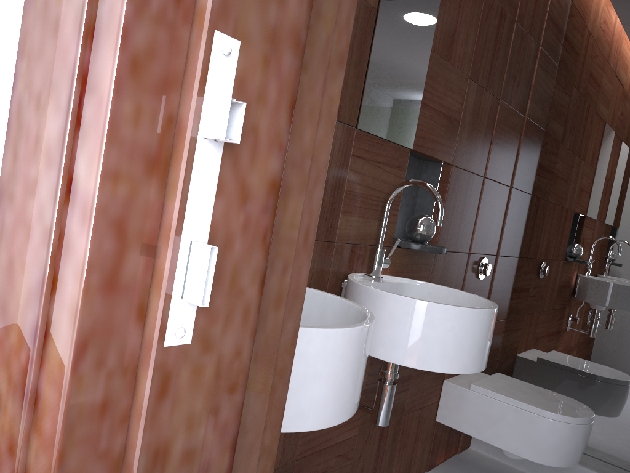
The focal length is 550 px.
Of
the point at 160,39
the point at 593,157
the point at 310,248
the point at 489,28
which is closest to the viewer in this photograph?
the point at 160,39

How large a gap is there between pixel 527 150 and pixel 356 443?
157cm

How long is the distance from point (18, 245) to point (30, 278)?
0.06 ft

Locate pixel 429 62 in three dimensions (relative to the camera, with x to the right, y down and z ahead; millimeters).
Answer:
(363, -552, 1734)

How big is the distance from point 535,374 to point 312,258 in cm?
173

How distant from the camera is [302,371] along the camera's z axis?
32.9 inches

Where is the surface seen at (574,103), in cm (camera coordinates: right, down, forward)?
(124, -64, 262)

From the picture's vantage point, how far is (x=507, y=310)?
2737 millimetres

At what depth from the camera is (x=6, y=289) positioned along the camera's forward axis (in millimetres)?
246

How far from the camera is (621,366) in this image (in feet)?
7.99

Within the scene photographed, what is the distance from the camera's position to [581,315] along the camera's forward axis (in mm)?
2545

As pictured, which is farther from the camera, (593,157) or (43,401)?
(593,157)

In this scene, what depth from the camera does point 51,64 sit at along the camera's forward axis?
231 mm

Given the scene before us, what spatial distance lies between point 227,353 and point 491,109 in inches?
83.6

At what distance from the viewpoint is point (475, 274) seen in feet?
7.68

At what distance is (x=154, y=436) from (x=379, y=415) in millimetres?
1392

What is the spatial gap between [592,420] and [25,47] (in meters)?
2.30

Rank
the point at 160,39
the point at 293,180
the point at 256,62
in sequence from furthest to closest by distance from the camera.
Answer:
the point at 293,180, the point at 256,62, the point at 160,39

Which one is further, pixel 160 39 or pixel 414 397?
pixel 414 397

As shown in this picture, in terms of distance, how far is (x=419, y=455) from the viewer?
7.34ft

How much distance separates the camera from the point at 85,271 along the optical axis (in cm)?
21

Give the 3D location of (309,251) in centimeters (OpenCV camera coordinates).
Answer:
(0, 1, 36)

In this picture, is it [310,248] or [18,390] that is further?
[310,248]
